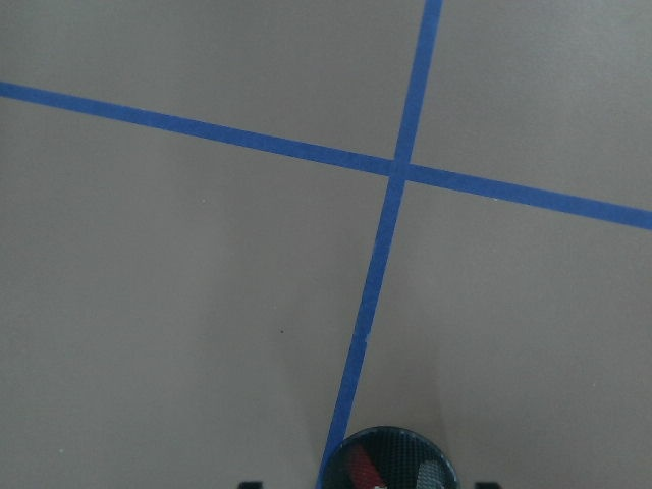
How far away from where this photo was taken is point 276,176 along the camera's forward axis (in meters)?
0.294

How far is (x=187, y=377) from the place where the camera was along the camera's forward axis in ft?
1.007

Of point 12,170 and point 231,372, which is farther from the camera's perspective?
point 12,170

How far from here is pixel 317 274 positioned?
0.954 feet

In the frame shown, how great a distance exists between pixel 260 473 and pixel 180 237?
0.523ft

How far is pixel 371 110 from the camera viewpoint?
283 millimetres

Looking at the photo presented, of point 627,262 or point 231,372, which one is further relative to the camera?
point 231,372

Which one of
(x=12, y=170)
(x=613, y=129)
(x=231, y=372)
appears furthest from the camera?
(x=12, y=170)

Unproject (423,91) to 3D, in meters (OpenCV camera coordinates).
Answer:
(0.057, -0.090, 0.277)

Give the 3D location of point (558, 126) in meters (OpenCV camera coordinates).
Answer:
(0.131, -0.066, 0.265)

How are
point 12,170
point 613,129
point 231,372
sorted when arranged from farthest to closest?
point 12,170 > point 231,372 > point 613,129

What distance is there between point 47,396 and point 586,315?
35.2 cm

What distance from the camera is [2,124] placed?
326mm

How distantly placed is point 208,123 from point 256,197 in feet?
0.187

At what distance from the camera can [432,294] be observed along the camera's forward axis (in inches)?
10.99

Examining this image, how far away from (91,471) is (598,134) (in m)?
0.385

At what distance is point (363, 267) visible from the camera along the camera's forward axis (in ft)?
0.938

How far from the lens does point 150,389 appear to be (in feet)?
1.022

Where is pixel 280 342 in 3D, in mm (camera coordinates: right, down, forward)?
(-29, 63, 296)

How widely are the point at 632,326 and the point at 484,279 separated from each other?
8.3 cm

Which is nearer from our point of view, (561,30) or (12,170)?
(561,30)

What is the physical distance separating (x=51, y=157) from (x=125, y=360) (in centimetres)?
14.7

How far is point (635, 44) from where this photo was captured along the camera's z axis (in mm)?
257
